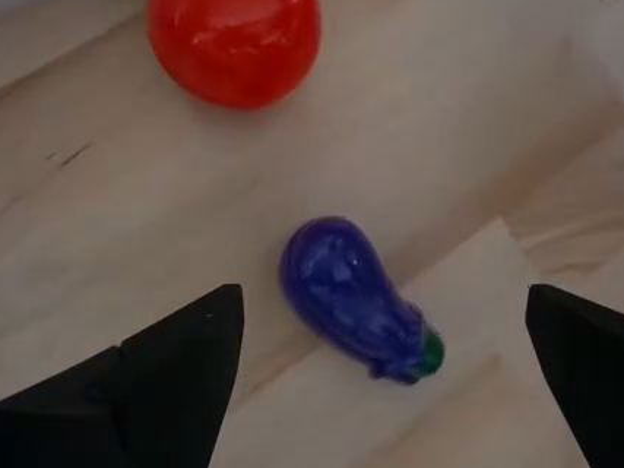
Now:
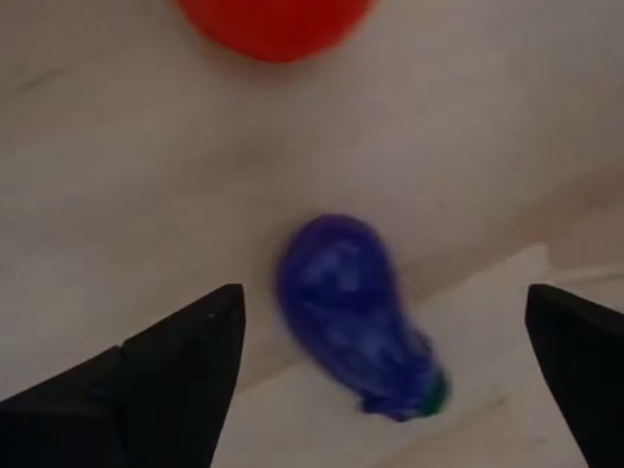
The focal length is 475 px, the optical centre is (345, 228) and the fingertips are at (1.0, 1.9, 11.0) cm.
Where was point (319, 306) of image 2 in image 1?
[322, 293]
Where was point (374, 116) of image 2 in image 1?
[339, 136]
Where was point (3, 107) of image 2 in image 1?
[50, 181]
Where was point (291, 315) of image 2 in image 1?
[300, 306]
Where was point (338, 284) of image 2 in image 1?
[333, 273]
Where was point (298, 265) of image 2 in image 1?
[297, 262]
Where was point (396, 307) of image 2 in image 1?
[387, 287]
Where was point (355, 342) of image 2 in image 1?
[361, 321]
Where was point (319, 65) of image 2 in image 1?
[288, 105]
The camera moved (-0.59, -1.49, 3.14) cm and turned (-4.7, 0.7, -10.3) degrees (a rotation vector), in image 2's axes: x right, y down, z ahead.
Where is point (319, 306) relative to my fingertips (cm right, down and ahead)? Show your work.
Match in image 1: (322, 293)
Lens distortion: small
Corrected for the turn = (322, 293) rotated by (4.7, -0.7, 10.3) degrees = (309, 248)
Disparity in y = 248 - 306 = -58 px
Pixels from centre = 248 - 228 = 20 px
Depth = (focal length * move down - pixels from centre * move ahead) / disparity = (475 * (-1.49) - 20 * 3.14) / (-58) = (-707.75 - 62.8) / (-58) = -770.55 / (-58) = 13.3 cm
Right of the camera = (x - centre x) * depth / focal length = (319 - 345) * 13.3 / 475 = -0.7 cm
Down from the camera = (y - centre y) * depth / focal length = (306 - 228) * 13.3 / 475 = 2.2 cm
From the fingertips = (right, down, depth) - fingertips = (-0.7, 2.2, 13.3) - (1.0, 1.9, 11.0) = (-1.7, 0.3, 2.3) cm
Between the fingers? no
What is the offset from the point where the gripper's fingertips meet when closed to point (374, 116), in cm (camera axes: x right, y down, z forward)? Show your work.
Match in image 1: (339, 136)
Lens distortion: small
Corrected for the turn = (339, 136) rotated by (4.7, -0.7, 10.3) degrees = (353, 95)
Disparity in x = 353 - 374 = -21 px
Pixels from centre = 353 - 345 = 8 px
Depth = (focal length * move right - pixels from centre * move ahead) / disparity = (475 * (-0.59) - 8 * 3.14) / (-21) = (-280.25 - 25.12) / (-21) = -305.37 / (-21) = 14.5 cm
Right of the camera = (x - centre x) * depth / focal length = (374 - 345) * 14.5 / 475 = 0.9 cm
Down from the camera = (y - centre y) * depth / focal length = (116 - 228) * 14.5 / 475 = -3.4 cm
From the fingertips = (right, down, depth) - fingertips = (0.9, -3.4, 14.5) - (1.0, 1.9, 11.0) = (-0.1, -5.3, 3.5) cm
Between the fingers? no
